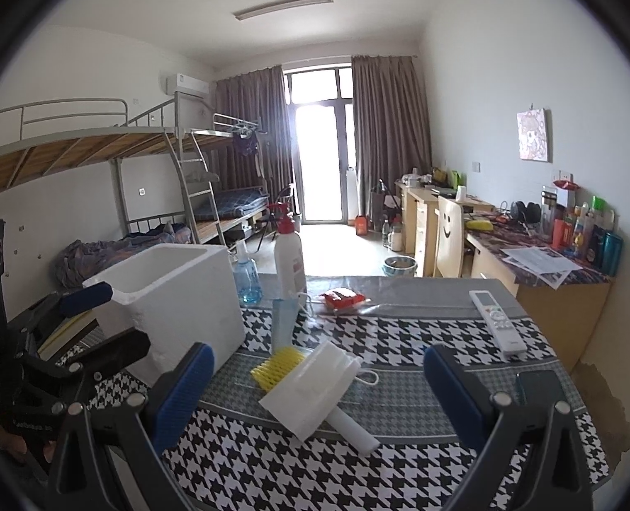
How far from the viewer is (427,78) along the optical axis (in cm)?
271.3

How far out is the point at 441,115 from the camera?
8.311 feet

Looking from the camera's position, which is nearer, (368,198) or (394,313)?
(394,313)

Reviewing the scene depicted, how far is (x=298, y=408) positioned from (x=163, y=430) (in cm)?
20.5

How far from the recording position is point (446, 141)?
2.52 metres

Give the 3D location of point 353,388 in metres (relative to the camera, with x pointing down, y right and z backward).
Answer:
(0.166, 0.048, -0.285)

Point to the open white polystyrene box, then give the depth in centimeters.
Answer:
[172,297], 24.9 centimeters

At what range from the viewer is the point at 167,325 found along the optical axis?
241mm

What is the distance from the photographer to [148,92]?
7.218 feet

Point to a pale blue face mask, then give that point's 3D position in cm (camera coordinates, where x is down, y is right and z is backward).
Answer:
(282,321), at (9.1, -4.5, -33.9)

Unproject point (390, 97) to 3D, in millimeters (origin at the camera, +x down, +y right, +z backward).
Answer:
(-2364, 1091, -3126)

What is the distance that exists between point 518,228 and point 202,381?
1322 millimetres

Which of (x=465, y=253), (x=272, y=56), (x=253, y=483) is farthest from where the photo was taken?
(x=272, y=56)

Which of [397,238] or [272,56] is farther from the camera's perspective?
[272,56]

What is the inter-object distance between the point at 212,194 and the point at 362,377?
7.270ft

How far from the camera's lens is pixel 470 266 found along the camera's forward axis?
3.109 feet

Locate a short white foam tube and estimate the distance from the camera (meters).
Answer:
(352,432), 0.214 meters

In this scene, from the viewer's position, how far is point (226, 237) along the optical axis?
3.15m

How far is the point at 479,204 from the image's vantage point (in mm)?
1546

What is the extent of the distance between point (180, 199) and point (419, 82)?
3893mm

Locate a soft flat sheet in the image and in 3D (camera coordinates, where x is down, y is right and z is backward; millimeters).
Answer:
[313, 388], at (144, -2, -250)

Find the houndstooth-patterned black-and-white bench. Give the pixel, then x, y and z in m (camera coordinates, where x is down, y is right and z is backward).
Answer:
(359,478), at (0.210, 0.042, -0.168)

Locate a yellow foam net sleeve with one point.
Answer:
[278,363]
